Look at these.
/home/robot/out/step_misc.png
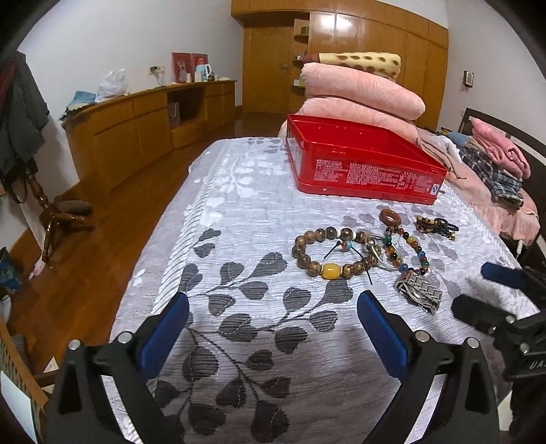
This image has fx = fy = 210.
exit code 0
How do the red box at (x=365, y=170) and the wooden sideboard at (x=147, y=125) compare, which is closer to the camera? The red box
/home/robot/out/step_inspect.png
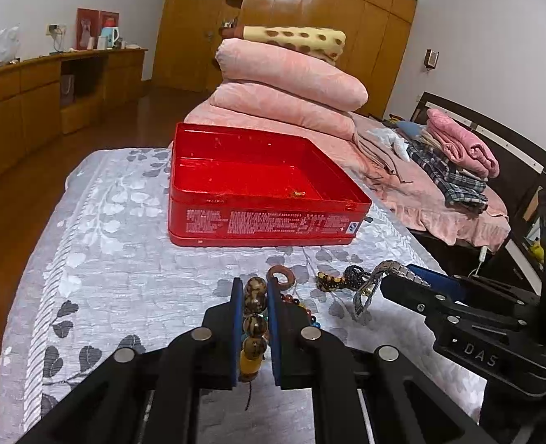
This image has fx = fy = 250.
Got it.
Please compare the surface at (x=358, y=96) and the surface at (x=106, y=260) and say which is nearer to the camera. The surface at (x=106, y=260)
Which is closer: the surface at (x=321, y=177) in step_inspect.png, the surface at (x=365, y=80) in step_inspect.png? The surface at (x=321, y=177) in step_inspect.png
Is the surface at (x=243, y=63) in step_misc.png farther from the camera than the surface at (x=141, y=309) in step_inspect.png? Yes
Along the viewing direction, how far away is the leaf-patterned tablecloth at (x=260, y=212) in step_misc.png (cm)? 22.7 cm
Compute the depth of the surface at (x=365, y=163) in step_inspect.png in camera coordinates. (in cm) 91.9 cm
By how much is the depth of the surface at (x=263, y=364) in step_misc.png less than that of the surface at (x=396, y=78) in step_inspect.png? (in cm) 274.7 cm
